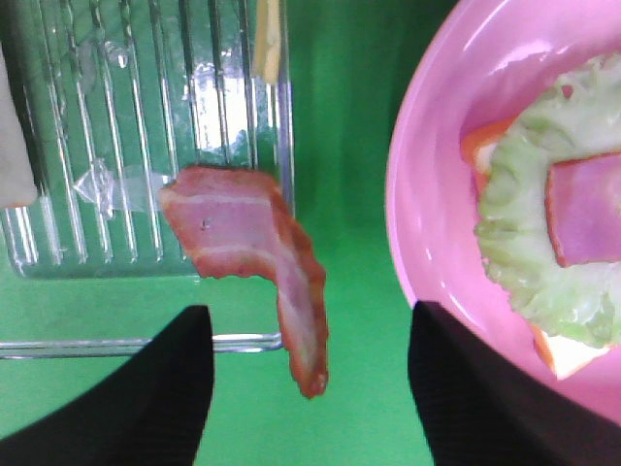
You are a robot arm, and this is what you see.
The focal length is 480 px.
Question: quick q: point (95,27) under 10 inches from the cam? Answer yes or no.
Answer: yes

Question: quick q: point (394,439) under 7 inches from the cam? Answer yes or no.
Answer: no

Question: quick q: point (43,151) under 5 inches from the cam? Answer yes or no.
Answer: no

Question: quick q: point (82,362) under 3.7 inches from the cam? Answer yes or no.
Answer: no

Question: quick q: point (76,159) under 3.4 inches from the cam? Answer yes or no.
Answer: no

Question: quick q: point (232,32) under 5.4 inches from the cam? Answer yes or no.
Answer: no

